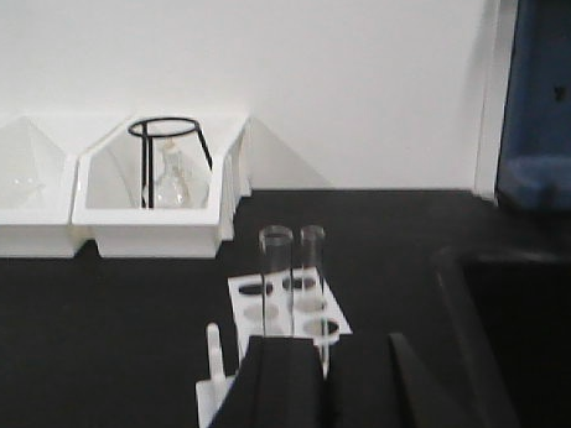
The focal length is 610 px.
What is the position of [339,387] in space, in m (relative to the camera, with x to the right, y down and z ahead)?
(0.009, 0.029, 0.101)

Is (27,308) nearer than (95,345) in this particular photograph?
No

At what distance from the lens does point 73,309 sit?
0.599 metres

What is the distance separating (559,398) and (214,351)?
1.498ft

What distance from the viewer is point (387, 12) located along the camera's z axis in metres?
0.757

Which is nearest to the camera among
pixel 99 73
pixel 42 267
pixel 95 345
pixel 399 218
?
pixel 95 345

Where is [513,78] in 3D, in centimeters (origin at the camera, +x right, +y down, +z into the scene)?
(28.3, -16.9, 75.0)

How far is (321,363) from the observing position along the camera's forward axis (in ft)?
0.358

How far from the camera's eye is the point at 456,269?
63.0cm

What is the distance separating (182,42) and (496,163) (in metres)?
0.437

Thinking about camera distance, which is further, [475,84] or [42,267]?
[475,84]

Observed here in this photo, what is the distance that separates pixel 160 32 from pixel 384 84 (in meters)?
0.293

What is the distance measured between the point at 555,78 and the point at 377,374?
73.5 cm

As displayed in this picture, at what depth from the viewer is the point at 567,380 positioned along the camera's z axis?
0.690 m

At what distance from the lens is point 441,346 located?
51.7 cm

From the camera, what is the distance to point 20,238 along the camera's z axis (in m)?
0.684

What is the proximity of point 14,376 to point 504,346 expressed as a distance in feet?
1.613

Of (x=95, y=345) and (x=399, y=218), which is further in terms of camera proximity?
(x=399, y=218)

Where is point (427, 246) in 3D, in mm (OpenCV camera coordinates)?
(161, 37, 683)

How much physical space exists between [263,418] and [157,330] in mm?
484

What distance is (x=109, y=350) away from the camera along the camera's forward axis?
1.759 ft

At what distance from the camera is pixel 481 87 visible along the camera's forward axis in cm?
78.1

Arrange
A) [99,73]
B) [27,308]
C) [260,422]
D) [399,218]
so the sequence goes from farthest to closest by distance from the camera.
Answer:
[99,73] > [399,218] > [27,308] > [260,422]
